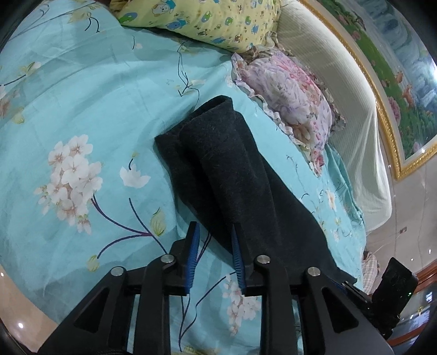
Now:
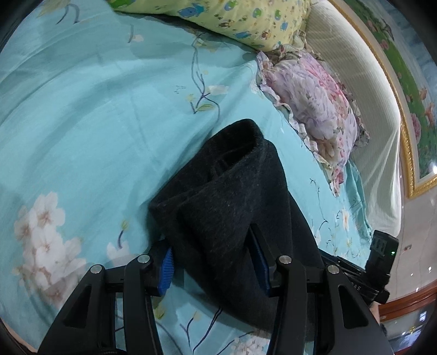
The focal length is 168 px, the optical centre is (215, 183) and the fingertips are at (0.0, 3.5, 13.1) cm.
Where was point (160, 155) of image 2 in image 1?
[158, 117]
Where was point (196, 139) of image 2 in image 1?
[182, 110]
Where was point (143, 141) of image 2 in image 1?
[146, 110]
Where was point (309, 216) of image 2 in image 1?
[289, 185]
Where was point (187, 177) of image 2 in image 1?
[179, 125]
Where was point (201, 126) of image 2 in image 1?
[186, 101]
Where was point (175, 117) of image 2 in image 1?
[167, 98]
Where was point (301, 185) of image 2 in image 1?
[276, 159]
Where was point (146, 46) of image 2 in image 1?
[144, 51]
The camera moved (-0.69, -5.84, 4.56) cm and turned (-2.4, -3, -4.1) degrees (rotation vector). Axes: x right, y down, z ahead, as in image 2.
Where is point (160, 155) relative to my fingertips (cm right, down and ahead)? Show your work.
Same point in image 1: (158, 117)
Lens distortion: too large to triangulate
Depth by eye ≈ 11.4 cm
Right of the camera ≈ -3.9 cm
Down from the camera ≈ -2.0 cm
From the fingertips = (right, down, depth) − fingertips = (-3.9, -2.0, 11.4) − (0.0, 3.5, 13.1) = (-3.9, -5.5, -1.7) cm
Would the fingertips close on that exact spot? no
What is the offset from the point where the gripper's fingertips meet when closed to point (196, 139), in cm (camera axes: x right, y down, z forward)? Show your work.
Same point in image 1: (182, 110)
Lens distortion: too large to triangulate
Depth by eye ≈ 13.3 cm
Right of the camera = (x − centre x) × depth ÷ focal length = (196 − 215) × 13.3 ÷ 168 = -1.5 cm
Down from the camera = (y − centre y) × depth ÷ focal length = (139 − 183) × 13.3 ÷ 168 = -3.5 cm
From the fingertips = (right, down, depth) − fingertips = (-1.5, -3.5, 13.3) − (0.0, 3.5, 13.1) = (-1.5, -7.0, 0.2) cm
Would the fingertips close on that exact spot? no
